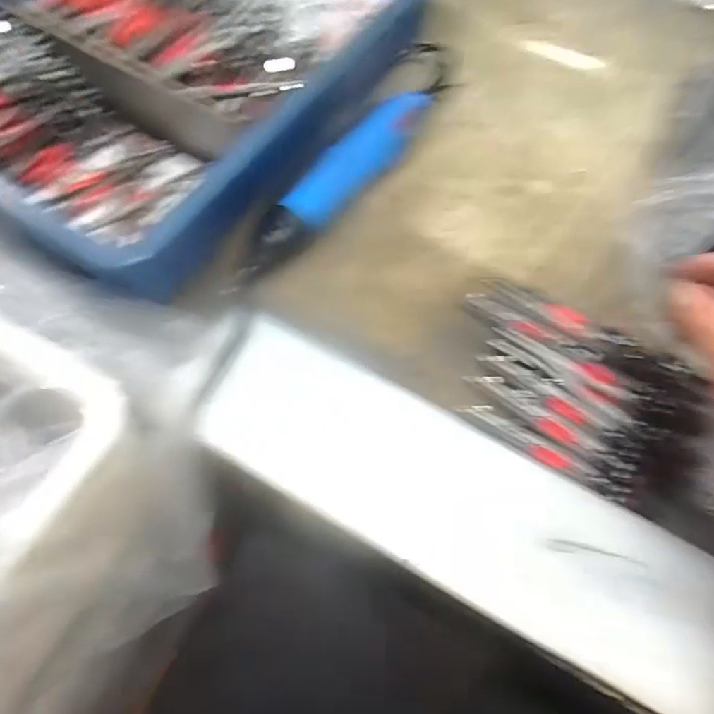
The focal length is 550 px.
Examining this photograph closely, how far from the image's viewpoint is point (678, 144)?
0.440 meters

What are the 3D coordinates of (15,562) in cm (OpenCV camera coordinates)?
(-14.0, 8.4, 22.5)

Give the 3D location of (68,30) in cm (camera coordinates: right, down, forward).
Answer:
(-21.4, -24.2, 40.7)

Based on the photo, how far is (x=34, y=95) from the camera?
40.6 cm

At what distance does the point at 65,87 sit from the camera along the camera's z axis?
42.1cm

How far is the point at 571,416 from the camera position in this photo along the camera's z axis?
34.8cm

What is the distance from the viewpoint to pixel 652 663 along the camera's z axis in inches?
11.56

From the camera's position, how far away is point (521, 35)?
553 mm

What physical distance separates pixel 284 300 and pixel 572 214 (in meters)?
0.247

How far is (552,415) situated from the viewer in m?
0.351

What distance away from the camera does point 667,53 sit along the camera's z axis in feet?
1.763

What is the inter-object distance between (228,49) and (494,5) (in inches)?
12.21

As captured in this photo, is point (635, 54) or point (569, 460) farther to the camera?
point (635, 54)

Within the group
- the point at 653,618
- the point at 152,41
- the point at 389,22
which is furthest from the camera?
the point at 389,22

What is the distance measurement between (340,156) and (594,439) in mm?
269

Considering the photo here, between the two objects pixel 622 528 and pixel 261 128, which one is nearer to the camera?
pixel 622 528

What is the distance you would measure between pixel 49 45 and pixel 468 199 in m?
0.336

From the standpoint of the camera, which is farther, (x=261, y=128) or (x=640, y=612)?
(x=261, y=128)

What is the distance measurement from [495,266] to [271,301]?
178mm

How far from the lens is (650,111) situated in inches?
19.38

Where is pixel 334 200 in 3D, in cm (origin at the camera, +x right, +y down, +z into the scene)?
(-1.7, -11.8, 41.3)

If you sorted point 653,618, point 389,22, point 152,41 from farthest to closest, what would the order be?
point 389,22
point 152,41
point 653,618

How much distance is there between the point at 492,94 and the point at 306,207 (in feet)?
0.773
